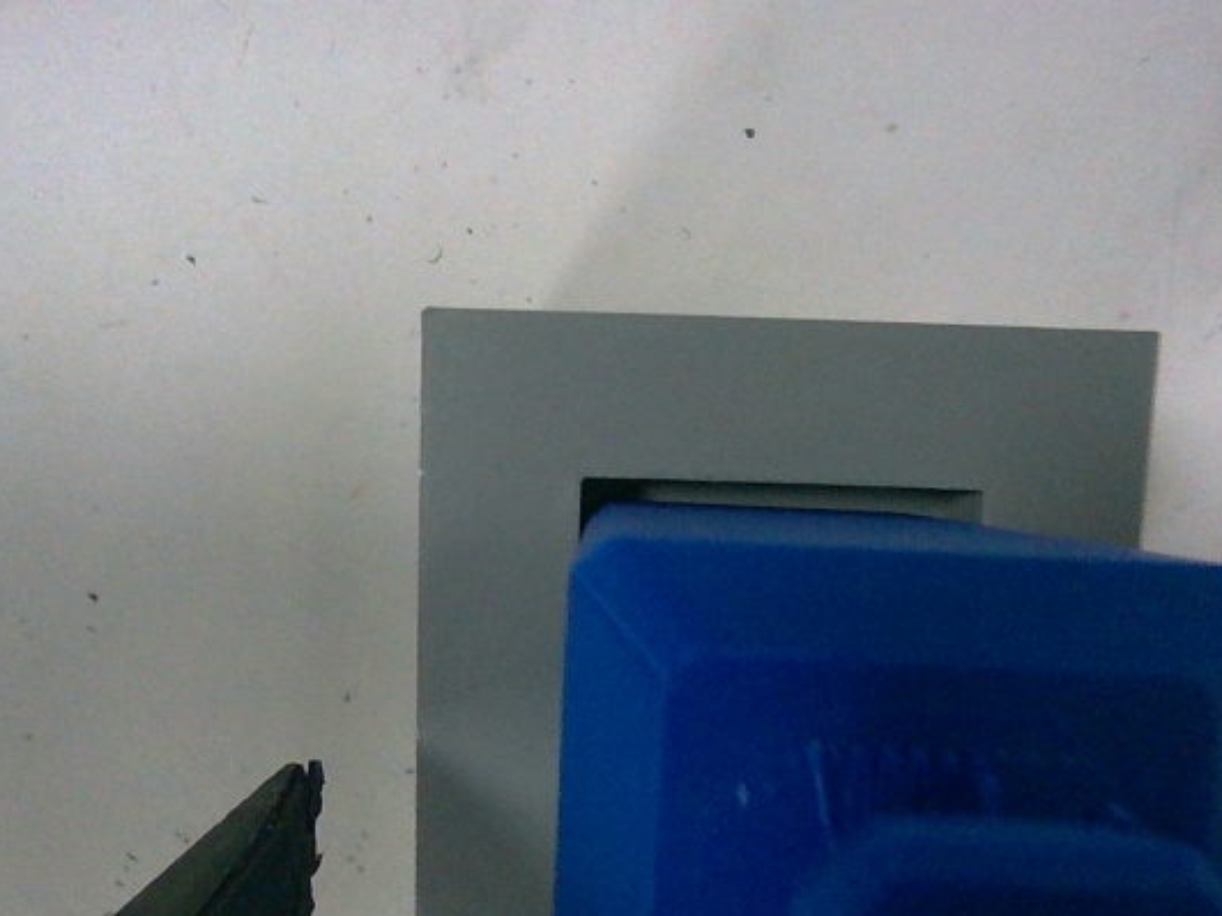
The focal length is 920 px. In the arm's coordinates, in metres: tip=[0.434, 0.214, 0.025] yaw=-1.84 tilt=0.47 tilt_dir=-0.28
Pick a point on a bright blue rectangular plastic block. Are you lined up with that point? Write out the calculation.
Bright blue rectangular plastic block: at (792, 684)
Spot straight below the gripper: (652, 768)
Error right in the image: about 0.004 m
Error up in the image: about 0.018 m
Image right, in the arm's axes = (cos(yaw), sin(yaw)) = (cos(-1.84), sin(-1.84)) = (-0.266, -0.964)
Image up, in the arm's axes = (-sin(yaw), cos(yaw)) = (0.964, -0.266)
Move = error right * image right + error up * image up = 0.004 * (-0.266, -0.964) + 0.018 * (0.964, -0.266) = (0.016, -0.009) m
Goal = tip + move = (0.434, 0.214) + (0.016, -0.009) = (0.450, 0.205) m
Distance to move = sqrt(0.016^2 + (-0.009)^2) = 0.018 m
Lined up (within 0.02 m)? 0.018 < 0.02, so yes
